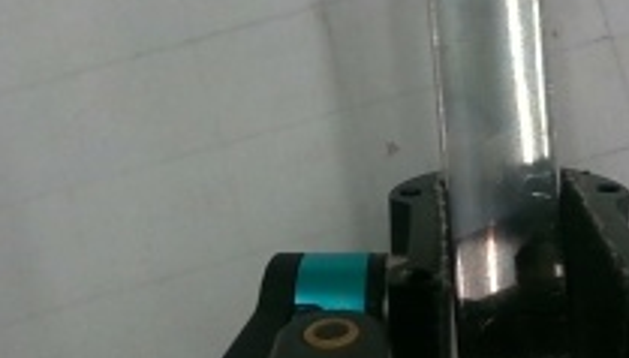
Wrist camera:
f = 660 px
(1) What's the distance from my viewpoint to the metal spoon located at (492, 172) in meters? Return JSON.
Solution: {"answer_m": 0.085}
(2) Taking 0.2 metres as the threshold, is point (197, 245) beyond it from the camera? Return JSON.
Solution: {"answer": false}
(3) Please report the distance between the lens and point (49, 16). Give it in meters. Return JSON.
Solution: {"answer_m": 0.126}
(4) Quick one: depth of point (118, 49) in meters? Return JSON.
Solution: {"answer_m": 0.123}
